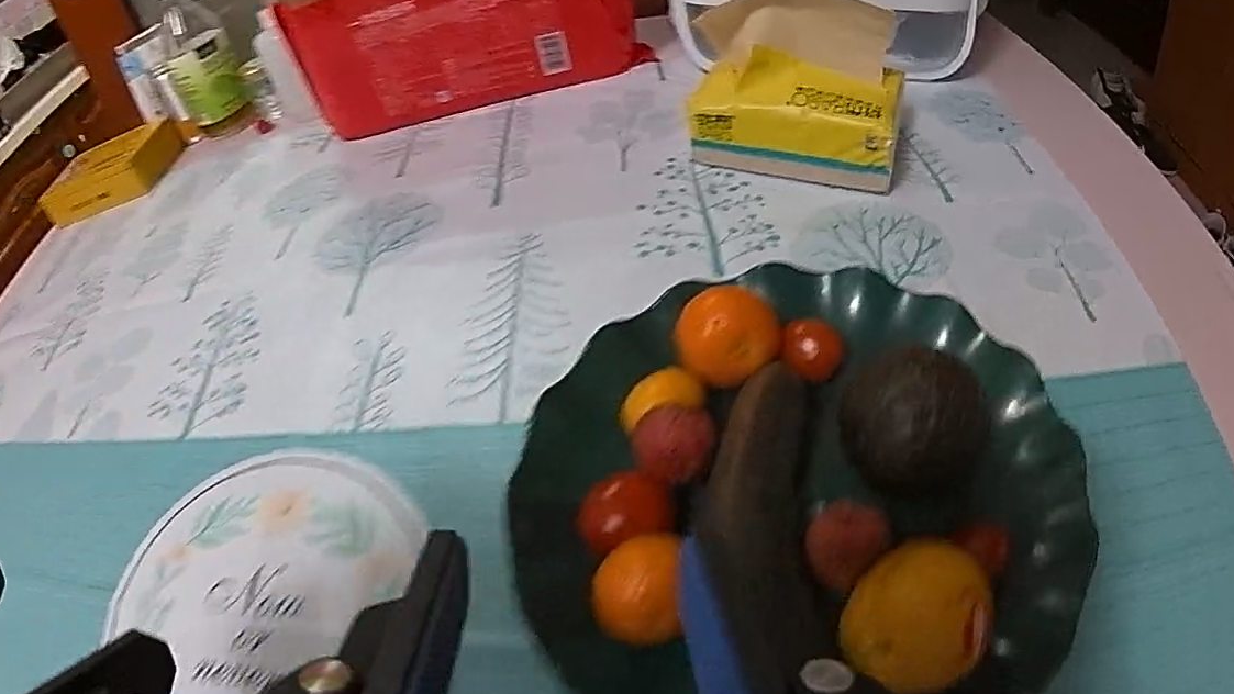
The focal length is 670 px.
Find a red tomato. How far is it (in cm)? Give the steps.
Location: (626, 502)
Opposite edges: (577, 526), (669, 492)
Span in the image = sqrt((669 - 577)**2 + (526 - 492)**2) = 98 px
Physical span ~ 3.8 cm
Depth = focal length * physical span / span in the image = 670 * 3.8 / 98 = 26.0 cm
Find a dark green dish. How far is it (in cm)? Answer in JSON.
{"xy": [1030, 482], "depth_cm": 22.8}
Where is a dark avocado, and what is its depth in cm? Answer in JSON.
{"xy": [913, 428], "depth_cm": 21.4}
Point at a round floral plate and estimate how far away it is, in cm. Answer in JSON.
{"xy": [254, 577], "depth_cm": 29.1}
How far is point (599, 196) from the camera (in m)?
0.43
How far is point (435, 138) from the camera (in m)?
0.53
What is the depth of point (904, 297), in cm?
29.4
